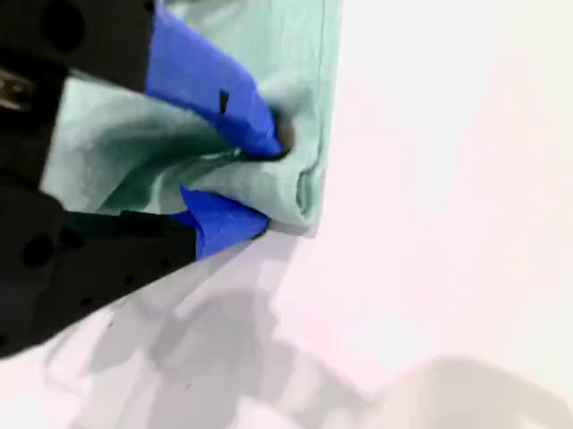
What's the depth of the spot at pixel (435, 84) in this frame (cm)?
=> 12.3
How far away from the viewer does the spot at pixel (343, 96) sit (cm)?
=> 13.9
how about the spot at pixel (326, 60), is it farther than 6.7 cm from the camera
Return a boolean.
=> True
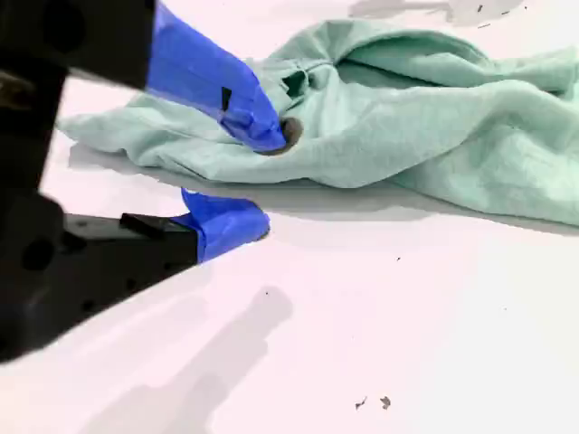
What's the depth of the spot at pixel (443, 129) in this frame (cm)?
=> 16.6
